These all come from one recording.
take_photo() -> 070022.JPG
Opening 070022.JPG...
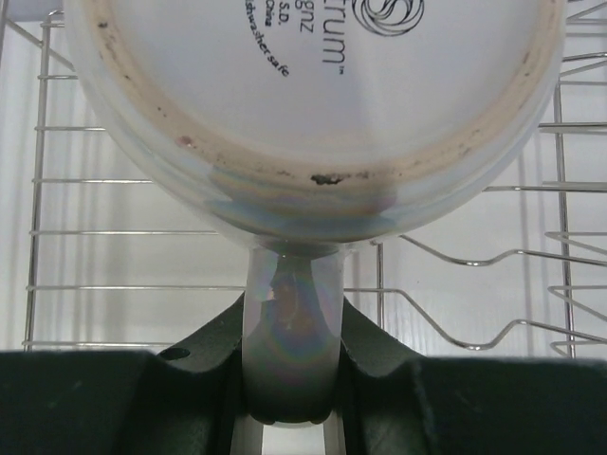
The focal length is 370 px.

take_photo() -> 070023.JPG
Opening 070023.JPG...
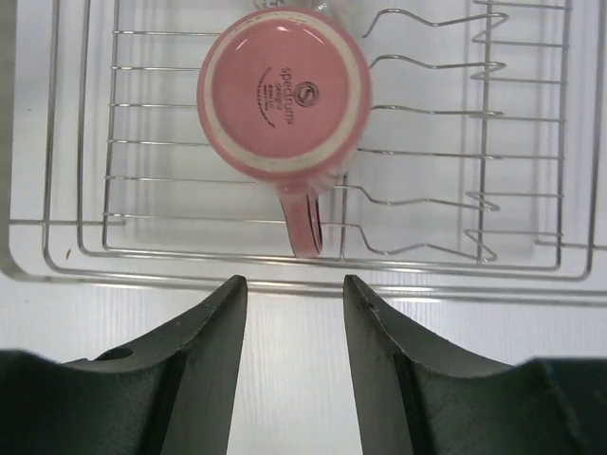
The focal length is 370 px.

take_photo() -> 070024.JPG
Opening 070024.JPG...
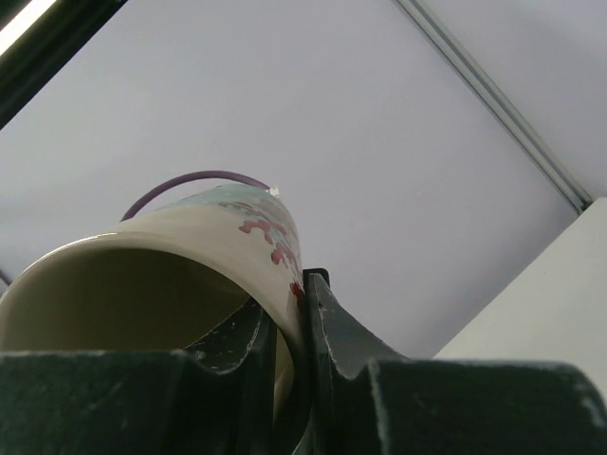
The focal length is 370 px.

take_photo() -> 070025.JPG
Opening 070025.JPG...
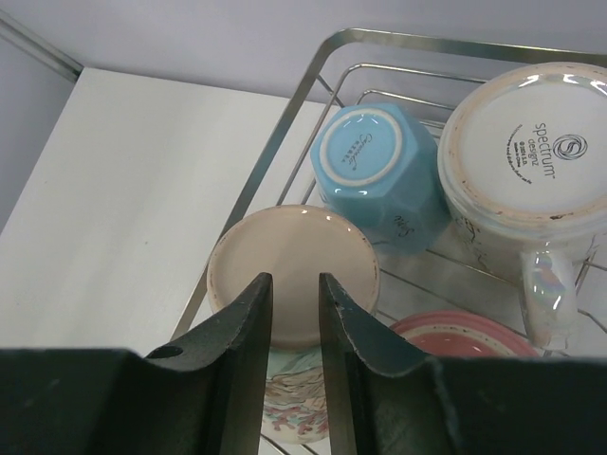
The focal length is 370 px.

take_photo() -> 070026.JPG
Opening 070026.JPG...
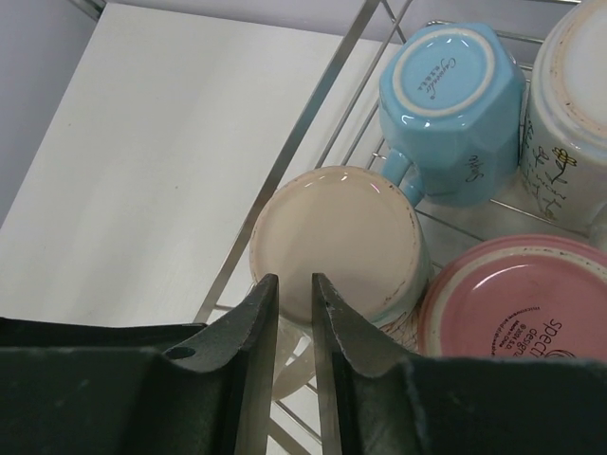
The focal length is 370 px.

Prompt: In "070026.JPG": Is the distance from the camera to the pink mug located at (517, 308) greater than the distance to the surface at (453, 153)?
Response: No.

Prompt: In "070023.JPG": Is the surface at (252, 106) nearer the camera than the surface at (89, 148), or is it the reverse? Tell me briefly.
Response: The nearer one is the surface at (252, 106).

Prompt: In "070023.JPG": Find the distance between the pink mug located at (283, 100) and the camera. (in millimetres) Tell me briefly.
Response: Approximately 176 mm.

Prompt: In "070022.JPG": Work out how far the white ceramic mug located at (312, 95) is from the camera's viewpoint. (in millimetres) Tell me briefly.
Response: Maybe 69 mm.

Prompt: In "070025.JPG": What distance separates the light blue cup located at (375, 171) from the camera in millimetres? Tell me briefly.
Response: 196 mm from the camera.

